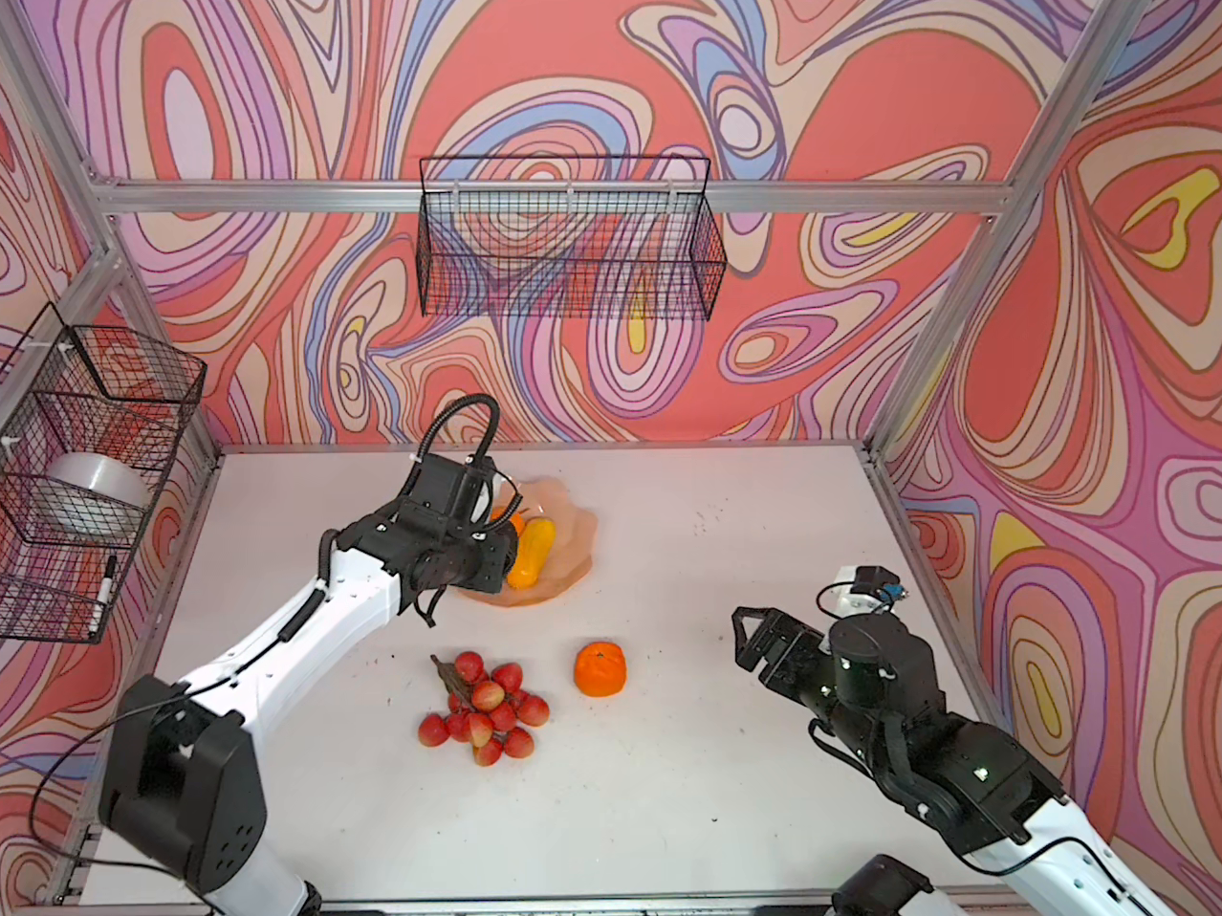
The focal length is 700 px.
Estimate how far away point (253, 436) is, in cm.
125.6
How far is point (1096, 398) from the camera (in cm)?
80.4
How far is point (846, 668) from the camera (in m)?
0.542
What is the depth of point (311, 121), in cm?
87.7
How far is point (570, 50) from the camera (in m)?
0.827
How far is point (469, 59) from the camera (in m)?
0.833
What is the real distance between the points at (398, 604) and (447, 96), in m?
0.647
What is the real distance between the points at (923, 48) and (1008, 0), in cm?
8.8
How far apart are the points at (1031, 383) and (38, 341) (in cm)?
122.5
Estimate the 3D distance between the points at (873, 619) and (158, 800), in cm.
53.7
